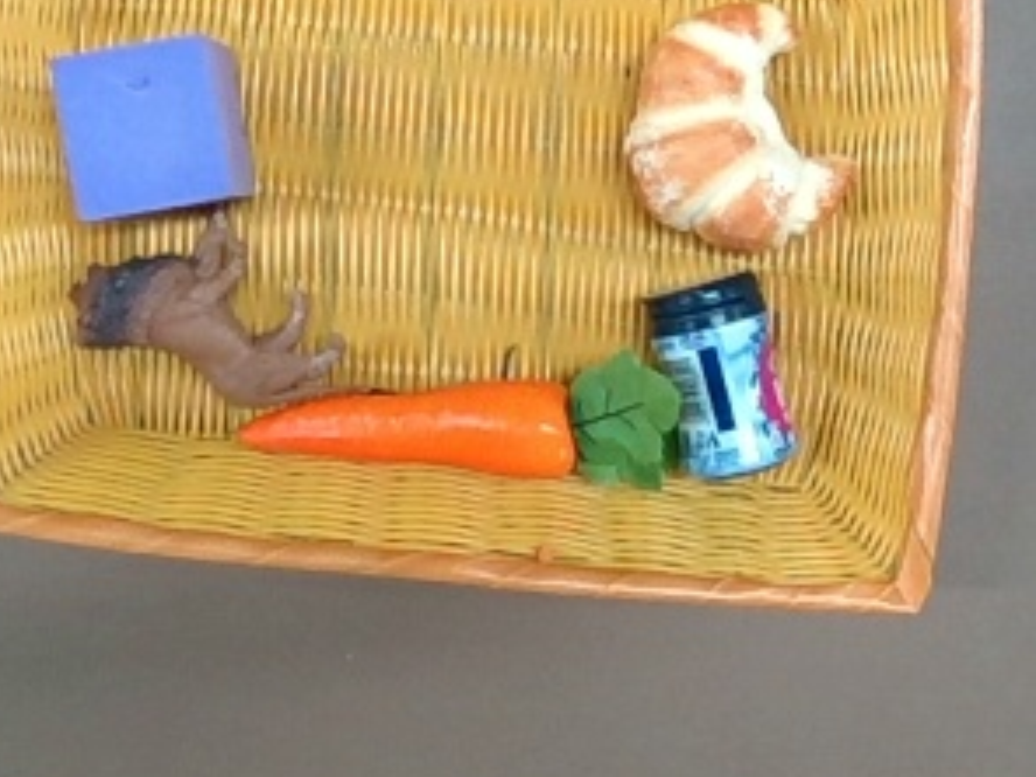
### If y counts upward from the bottom of the image, does max(y of the croissant, y of the carrot) equal the y of the croissant?
yes

### If someone meant to list the carrot and the croissant from left to right but mistakenly went right to left, which would they name first, the croissant or the carrot?
the croissant

### From the camera's view, which of right or left makes the statement 'the croissant lies to the ___ of the carrot' true?
right

